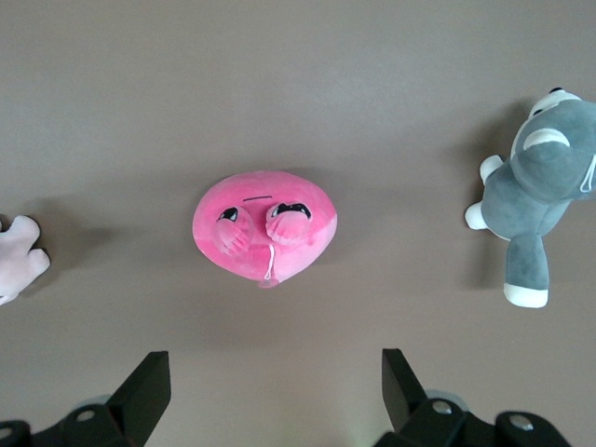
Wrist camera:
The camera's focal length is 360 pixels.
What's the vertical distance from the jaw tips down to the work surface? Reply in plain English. The drop is 39.6 cm.
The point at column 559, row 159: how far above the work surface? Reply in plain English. It's 14.8 cm up.
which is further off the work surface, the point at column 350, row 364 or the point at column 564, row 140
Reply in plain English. The point at column 564, row 140 is higher.
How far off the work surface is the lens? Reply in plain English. The camera is at 53.8 cm.
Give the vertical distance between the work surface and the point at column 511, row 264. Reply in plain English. It's 9.1 cm up.
